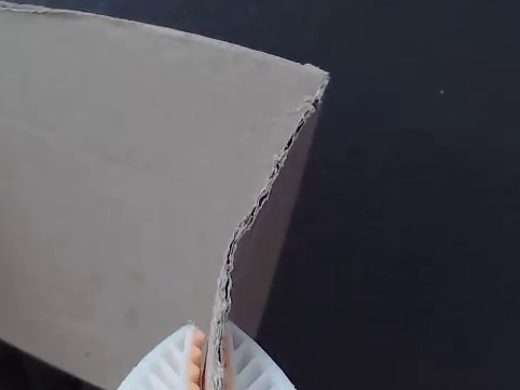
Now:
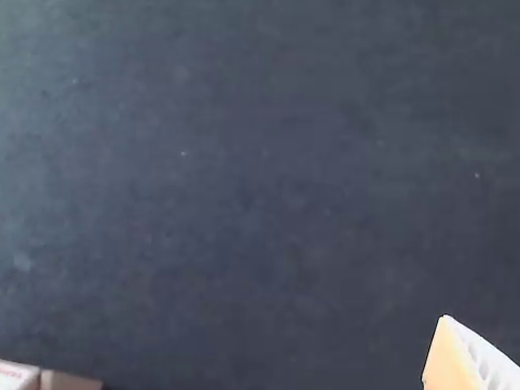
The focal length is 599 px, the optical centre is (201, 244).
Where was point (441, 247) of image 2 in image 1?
out of view
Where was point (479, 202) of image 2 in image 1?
out of view
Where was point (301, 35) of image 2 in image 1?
out of view
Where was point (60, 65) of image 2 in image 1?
out of view
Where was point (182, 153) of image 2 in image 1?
[441, 89]
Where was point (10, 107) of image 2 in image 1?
out of view
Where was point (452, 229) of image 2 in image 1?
out of view
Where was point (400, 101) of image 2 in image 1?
out of view
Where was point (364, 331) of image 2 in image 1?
out of view
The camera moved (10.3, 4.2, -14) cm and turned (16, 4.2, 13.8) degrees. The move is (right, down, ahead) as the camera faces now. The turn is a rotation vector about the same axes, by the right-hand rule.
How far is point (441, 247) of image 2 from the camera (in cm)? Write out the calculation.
In image 1: out of view, so can't triangulate
Estimated depth ≈ 38.0 cm
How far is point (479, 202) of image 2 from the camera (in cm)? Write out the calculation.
In image 1: out of view, so can't triangulate
Estimated depth ≈ 38.4 cm
